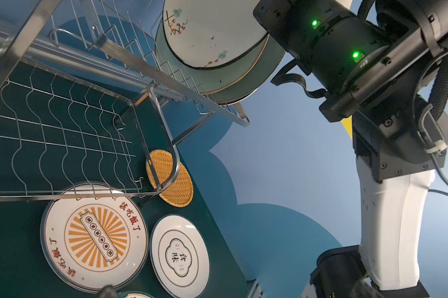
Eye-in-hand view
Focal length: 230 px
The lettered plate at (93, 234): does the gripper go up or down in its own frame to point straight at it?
Down.
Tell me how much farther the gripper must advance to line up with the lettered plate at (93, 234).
Approx. 26.7cm.
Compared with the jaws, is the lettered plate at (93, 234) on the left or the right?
Left.
